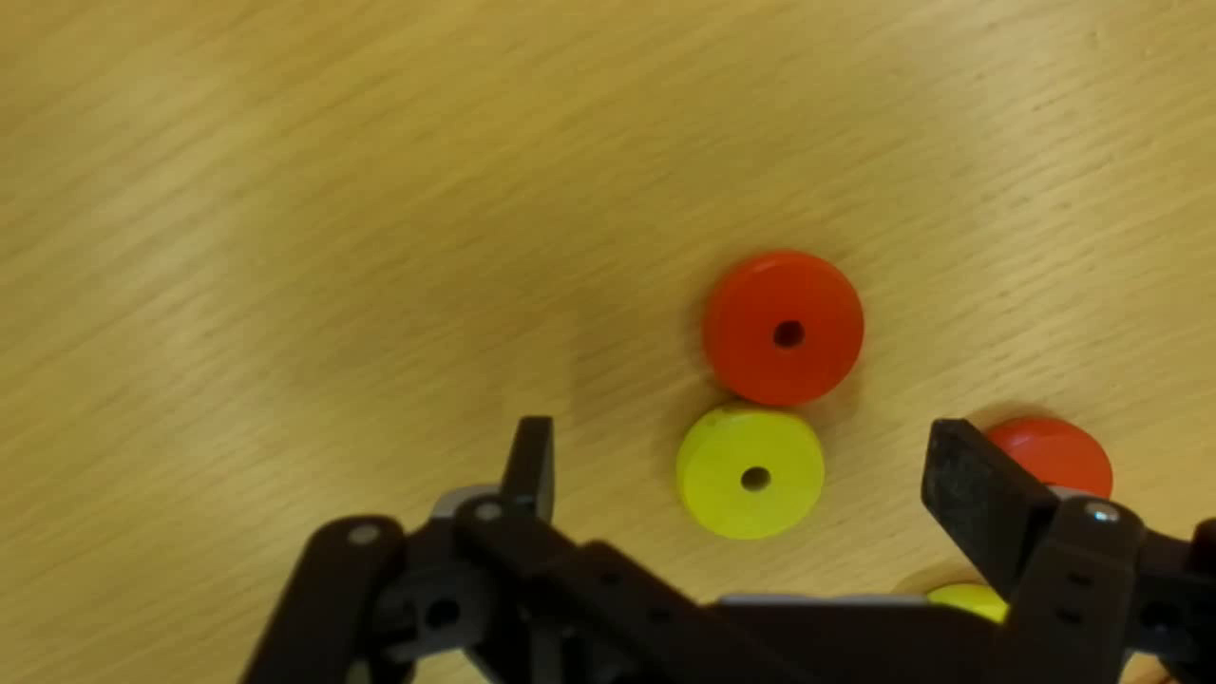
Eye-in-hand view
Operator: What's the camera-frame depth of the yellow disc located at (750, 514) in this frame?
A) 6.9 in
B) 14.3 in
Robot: A) 6.9 in
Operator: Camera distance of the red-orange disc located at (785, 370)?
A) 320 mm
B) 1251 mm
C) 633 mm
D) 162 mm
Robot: D) 162 mm
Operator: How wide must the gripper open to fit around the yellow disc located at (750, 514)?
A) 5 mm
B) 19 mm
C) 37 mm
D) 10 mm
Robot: C) 37 mm
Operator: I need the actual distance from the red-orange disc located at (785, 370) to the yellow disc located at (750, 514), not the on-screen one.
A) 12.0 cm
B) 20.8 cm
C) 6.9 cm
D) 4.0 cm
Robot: D) 4.0 cm
